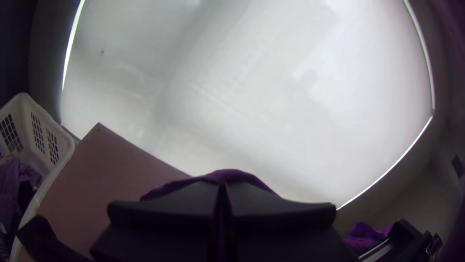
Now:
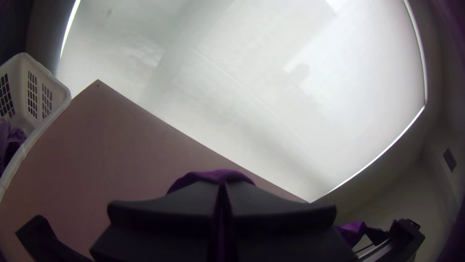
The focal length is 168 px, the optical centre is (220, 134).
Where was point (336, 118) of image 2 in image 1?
[340, 143]
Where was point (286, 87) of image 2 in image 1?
[287, 120]
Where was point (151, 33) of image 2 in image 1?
[146, 73]
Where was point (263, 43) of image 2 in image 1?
[261, 78]
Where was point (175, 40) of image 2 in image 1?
[170, 80]
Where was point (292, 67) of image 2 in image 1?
[293, 99]
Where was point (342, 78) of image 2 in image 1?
[346, 104]
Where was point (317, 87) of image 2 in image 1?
[320, 117]
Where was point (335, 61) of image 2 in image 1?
[338, 88]
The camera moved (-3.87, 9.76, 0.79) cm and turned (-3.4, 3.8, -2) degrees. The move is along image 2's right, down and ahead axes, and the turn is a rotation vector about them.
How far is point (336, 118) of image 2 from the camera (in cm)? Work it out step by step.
Same point in image 1: (340, 143)
Lens distortion: too large to triangulate
Estimated depth ≈ 63.2 cm
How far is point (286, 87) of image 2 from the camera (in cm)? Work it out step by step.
Same point in image 1: (287, 120)
Lens distortion: too large to triangulate
Estimated depth ≈ 56.5 cm
